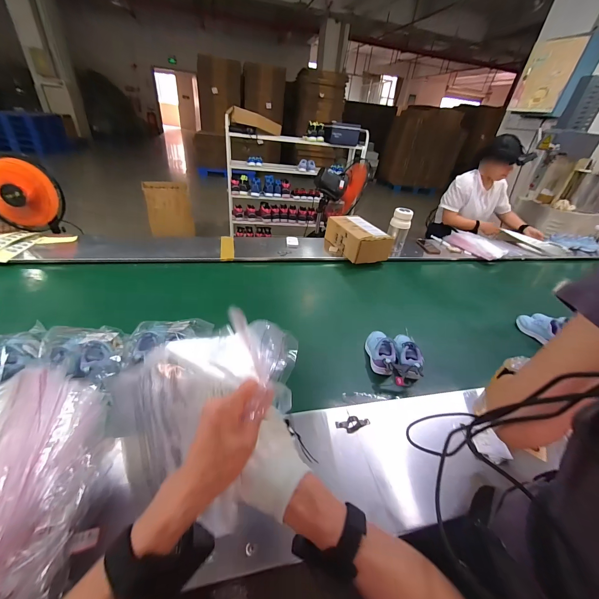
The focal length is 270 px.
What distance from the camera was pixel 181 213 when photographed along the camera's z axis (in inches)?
92.19

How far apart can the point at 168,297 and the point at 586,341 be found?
1.12 meters

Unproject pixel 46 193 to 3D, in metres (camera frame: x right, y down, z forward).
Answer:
(-1.118, -0.467, 1.200)

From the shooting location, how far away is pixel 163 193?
2.23m

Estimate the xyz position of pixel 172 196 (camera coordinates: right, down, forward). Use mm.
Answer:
(-1049, -852, 2249)

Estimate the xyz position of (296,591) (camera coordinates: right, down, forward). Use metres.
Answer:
(-0.005, 0.457, 0.426)

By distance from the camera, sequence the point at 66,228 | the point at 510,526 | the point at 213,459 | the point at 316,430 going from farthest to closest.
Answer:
the point at 66,228 > the point at 316,430 > the point at 510,526 > the point at 213,459

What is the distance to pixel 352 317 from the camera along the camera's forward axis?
122.6 cm

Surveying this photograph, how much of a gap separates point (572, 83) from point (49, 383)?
9.575ft

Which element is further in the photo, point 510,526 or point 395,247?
point 395,247

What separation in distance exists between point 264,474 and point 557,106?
9.122 ft

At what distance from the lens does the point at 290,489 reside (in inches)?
11.93

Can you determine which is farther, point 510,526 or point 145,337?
point 145,337

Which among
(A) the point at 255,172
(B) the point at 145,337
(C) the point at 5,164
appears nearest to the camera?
(B) the point at 145,337

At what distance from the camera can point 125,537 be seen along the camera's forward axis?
0.801 feet

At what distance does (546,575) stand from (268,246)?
3.951ft

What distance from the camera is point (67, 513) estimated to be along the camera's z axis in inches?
12.58

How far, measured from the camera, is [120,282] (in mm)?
992

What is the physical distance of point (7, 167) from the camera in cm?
109.8

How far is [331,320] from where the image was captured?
1.26 meters

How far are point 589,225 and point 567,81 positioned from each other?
97.1 centimetres

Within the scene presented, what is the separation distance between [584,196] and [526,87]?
898 millimetres

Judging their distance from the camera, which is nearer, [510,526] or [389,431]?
[510,526]
